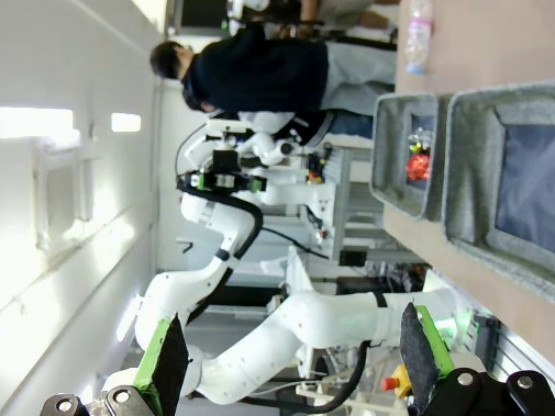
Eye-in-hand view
Q1. What depth would a depth sensor at the camera report for pixel column 92, row 54 in meters?
A1. 3.27 m

Q2. distance from camera to pixel column 147, row 184 in meters?
A2. 5.56 m

Q3. From the camera, how far is pixel column 123, row 358 in meters?
A3. 4.17 m

Q4. How far off is pixel column 545, row 14 from whoever took this picture in meters?
A4. 0.41 m

Q5. Roughly how far is pixel column 92, row 54 from pixel column 123, row 358 in the actual scene in meters?
A5. 3.27 m

Q6. Compare the depth of pixel column 21, row 91 and pixel column 203, row 17; which is closer to the camera?
A6. pixel column 21, row 91

Q7. Find the distance between pixel column 290, row 67 and the camera. Report lengths in meters.
A7. 1.60 m

Q8. I need the actual distance from pixel column 290, row 67 to pixel column 545, row 14, not the on-screen one. Report lengths in meters.
A8. 1.27 m

